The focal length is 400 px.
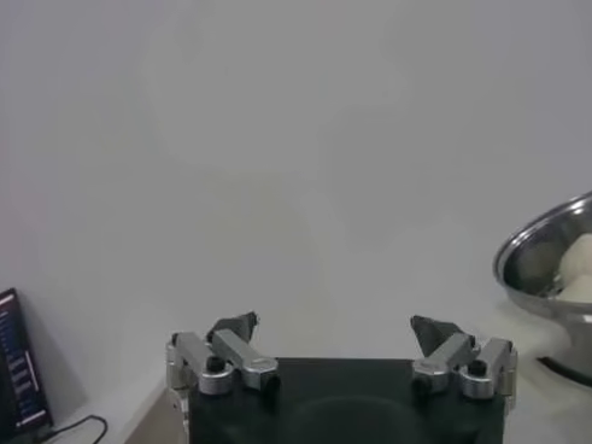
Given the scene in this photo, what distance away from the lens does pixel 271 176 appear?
681 millimetres

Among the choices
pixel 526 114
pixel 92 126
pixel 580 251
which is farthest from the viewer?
pixel 92 126

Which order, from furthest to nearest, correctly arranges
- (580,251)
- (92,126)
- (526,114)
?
(92,126) > (526,114) > (580,251)

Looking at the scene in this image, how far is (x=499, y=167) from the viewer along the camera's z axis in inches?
25.34

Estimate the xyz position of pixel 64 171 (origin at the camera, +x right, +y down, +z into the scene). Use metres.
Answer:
(-0.402, -0.087, 0.712)

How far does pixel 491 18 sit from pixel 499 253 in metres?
0.407

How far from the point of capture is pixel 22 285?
74.4 cm

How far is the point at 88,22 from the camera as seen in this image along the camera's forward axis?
0.674m

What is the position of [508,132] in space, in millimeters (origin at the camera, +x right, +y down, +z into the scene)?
(352, -149, 634)

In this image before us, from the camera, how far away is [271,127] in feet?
2.203

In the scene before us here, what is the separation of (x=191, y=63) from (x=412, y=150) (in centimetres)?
39.7

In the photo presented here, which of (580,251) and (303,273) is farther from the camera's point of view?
(303,273)

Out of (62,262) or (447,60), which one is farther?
(62,262)

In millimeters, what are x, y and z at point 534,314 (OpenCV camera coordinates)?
(205, 79, 326)

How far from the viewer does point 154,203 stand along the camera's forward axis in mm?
705

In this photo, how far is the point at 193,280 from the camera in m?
0.714

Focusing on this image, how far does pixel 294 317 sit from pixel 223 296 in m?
0.132

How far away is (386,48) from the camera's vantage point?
0.635m

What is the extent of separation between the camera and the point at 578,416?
1.024ft

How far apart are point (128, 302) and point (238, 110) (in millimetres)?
393

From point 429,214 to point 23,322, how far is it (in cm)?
74.8

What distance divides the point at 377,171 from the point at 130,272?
18.47 inches
